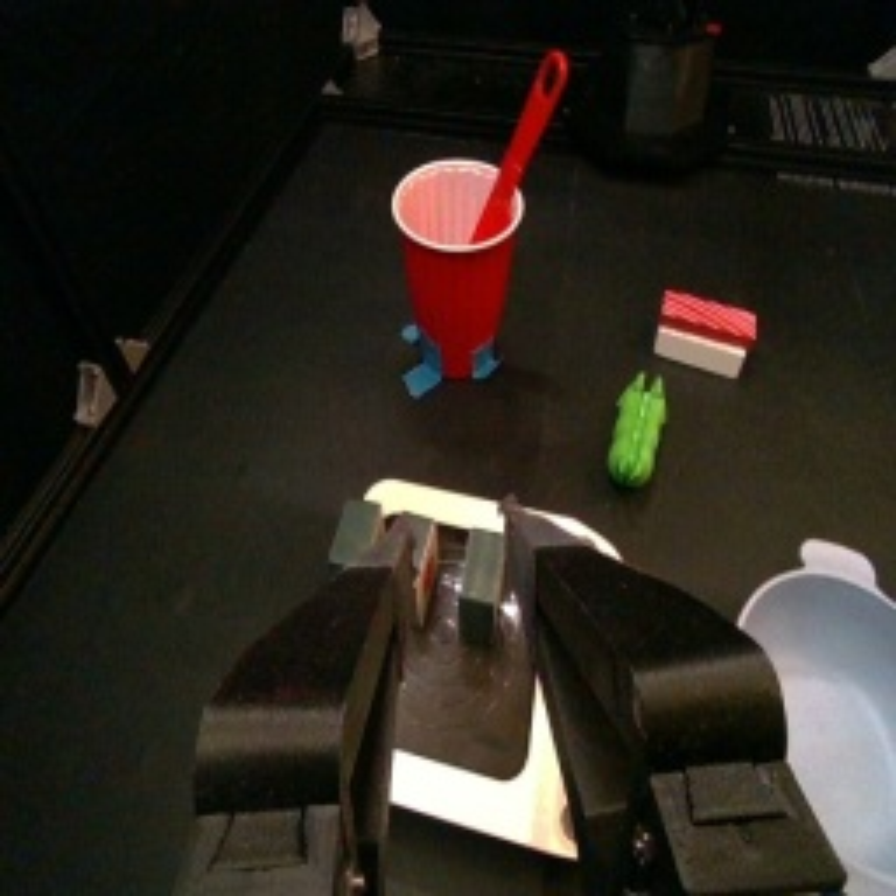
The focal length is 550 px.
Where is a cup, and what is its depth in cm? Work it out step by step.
Position in the image: (456, 257)
Edge pixels: (407, 279), (507, 263)
Span in pixels = √((507 - 407)² + (279 - 263)²) = 101 px
Physical span ≈ 7.8 cm
Distance from the camera = focal length · physical span / span in pixels = 550 · 7.8 / 101 = 42.5 cm
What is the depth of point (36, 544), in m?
0.397
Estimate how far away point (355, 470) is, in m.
0.433
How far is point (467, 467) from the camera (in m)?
0.430
